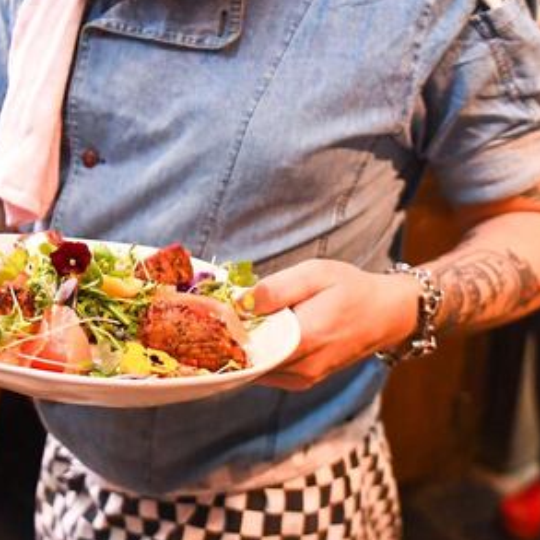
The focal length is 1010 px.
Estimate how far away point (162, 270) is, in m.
1.00
